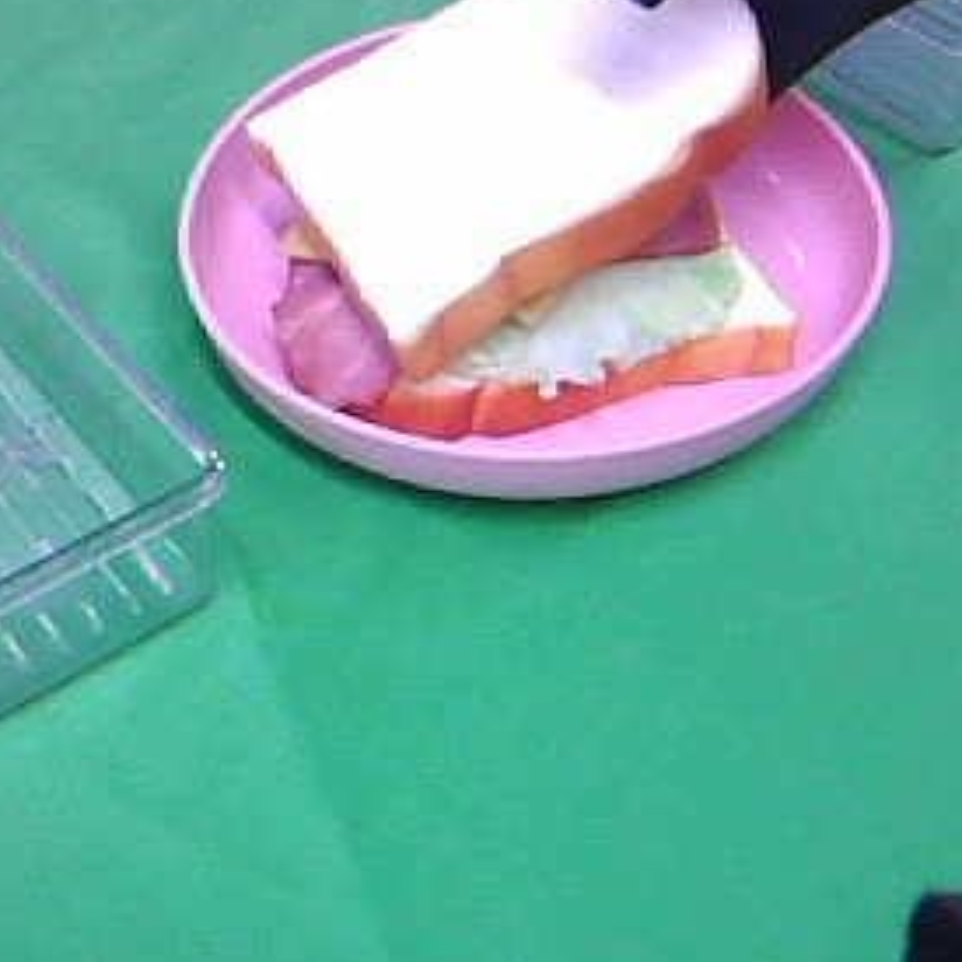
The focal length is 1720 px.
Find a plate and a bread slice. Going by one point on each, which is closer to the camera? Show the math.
Plate: at (799, 201), depth: about 53.5 cm
Bread slice: at (526, 131), depth: about 48.0 cm
Compare the depths: 48.0 < 53.5
Closer to the camera: bread slice
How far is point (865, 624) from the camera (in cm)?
44.9
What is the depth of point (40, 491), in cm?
48.8
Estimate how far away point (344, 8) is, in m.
0.65
